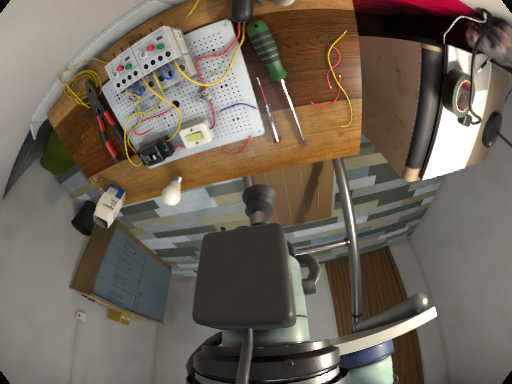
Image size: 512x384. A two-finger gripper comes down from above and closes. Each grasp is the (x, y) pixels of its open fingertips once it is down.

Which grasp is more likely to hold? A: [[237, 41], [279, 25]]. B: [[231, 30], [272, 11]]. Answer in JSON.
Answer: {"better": "A", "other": "slips"}

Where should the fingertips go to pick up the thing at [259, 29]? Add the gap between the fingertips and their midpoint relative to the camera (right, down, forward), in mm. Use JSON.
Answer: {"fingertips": [[252, 55], [281, 44]], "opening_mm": 55, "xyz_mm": [19, -242, 257]}

